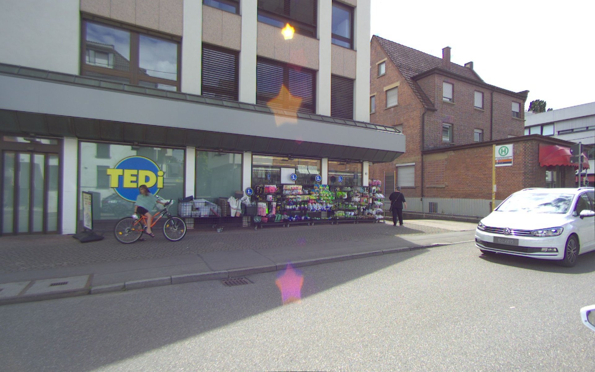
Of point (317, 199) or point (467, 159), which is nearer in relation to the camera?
point (317, 199)

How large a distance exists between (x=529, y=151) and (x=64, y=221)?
65.2ft

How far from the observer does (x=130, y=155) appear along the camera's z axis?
8.96 meters

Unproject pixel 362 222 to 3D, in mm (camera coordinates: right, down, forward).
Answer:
(2521, 1312, 12292)

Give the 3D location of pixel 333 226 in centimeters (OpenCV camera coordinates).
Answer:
(121, 131, 1085)

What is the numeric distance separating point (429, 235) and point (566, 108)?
4579 centimetres

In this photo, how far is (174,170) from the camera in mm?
9561

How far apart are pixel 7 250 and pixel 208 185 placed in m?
5.04

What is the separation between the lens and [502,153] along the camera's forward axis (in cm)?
1354

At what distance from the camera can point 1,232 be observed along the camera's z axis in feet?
25.0

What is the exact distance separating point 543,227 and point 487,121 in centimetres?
2236

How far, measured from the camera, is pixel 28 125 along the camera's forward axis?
7302mm

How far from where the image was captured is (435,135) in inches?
875

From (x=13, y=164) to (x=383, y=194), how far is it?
13.6 m

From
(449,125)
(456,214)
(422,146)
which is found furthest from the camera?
(449,125)

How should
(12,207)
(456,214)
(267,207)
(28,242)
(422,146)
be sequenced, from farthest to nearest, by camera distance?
1. (422,146)
2. (456,214)
3. (267,207)
4. (12,207)
5. (28,242)

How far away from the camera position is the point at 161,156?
936cm

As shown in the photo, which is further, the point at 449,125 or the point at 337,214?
the point at 449,125

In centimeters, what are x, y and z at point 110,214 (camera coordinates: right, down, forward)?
(-545, 72, 878)

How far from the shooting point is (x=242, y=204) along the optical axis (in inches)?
389

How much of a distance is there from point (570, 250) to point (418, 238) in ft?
11.6

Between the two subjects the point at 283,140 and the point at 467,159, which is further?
the point at 467,159

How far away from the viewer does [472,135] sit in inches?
1043
